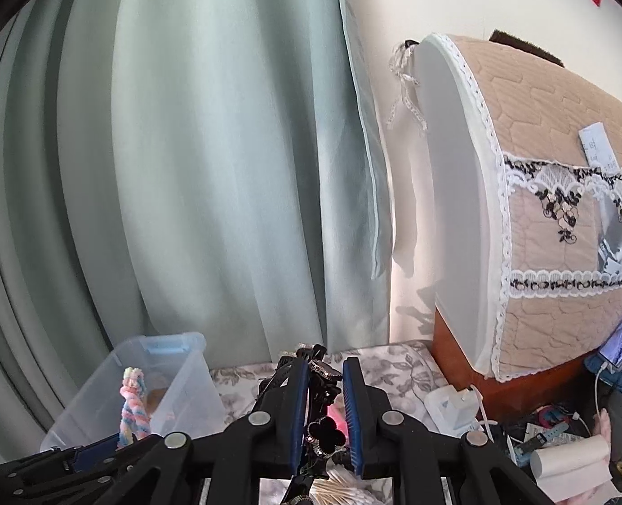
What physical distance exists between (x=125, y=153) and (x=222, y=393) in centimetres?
47.5

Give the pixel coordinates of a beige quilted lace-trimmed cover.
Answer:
[563,178]

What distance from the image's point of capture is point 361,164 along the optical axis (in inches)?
15.81

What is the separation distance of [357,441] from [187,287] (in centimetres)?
45.3

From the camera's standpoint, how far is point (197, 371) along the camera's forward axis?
0.358 meters

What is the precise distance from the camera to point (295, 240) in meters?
0.418

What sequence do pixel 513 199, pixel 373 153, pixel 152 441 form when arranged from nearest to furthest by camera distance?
pixel 152 441 < pixel 513 199 < pixel 373 153

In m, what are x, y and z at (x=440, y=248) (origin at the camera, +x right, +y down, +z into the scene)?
(0.207, -0.011, 0.410)

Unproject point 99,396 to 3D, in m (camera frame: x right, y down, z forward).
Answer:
(-0.356, 0.218, 0.309)

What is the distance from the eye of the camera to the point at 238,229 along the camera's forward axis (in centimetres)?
44.9

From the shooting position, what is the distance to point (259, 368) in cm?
52.2

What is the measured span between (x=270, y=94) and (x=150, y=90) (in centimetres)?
20.2

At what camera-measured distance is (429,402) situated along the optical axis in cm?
34.2

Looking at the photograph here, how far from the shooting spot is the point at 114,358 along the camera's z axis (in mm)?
376

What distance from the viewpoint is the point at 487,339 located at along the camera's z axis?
0.977 ft

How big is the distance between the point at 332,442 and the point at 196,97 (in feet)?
1.562

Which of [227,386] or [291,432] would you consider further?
[227,386]

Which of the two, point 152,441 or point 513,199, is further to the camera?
point 513,199
